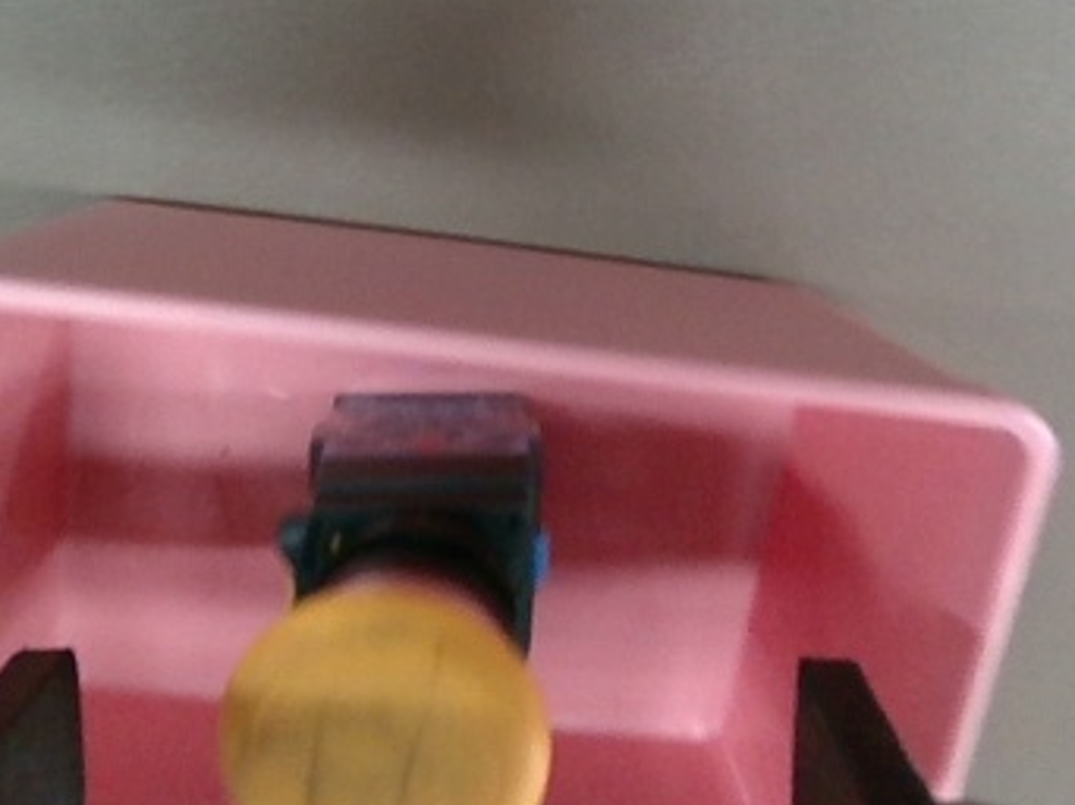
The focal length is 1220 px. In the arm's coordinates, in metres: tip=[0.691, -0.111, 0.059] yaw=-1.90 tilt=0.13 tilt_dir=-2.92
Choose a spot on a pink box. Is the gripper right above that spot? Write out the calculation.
Pink box: at (70, 413)
Spot straight below the gripper: (449, 689)
Error right in the picture ≈ -0.065 m
Error up in the picture ≈ 0.019 m
Picture right, in the arm's axes = (cos(yaw), sin(yaw)) = (cos(-1.90), sin(-1.90)) = (-0.323, -0.946)
Picture up, in the arm's axes = (-sin(yaw), cos(yaw)) = (0.946, -0.323)
Move = error right × picture right + error up × picture up = -0.065 × (-0.323, -0.946) + 0.019 × (0.946, -0.323) = (0.039, 0.055) m
Target = tip + move = (0.691, -0.111) + (0.039, 0.055) = (0.730, -0.056) m
Length of the move = √(0.039² + 0.055²) = 0.067 m
Lined up (within 0.02 m)? 0.067 ≥ 0.02, so no
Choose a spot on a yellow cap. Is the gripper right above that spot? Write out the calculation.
Yellow cap: at (385, 721)
Spot straight below the gripper: (449, 689)
Error right in the picture ≈ -0.007 m
Error up in the picture ≈ 0.012 m (as if seen from straight overhead; perspective puts the point's pixel below the landing spot)
Picture right, in the arm's axes = (cos(yaw), sin(yaw)) = (cos(-1.90), sin(-1.90)) = (-0.323, -0.946)
Picture up, in the arm's axes = (-sin(yaw), cos(yaw)) = (0.946, -0.323)
Move = error right × picture right + error up × picture up = -0.007 × (-0.323, -0.946) + 0.012 × (0.946, -0.323) = (0.014, 0.003) m
Target = tip + move = (0.691, -0.111) + (0.014, 0.003) = (0.705, -0.108) m
Length of the move = √(0.014² + 0.003²) = 0.014 m
Lined up (within 0.02 m)? 0.014 < 0.02, so yes
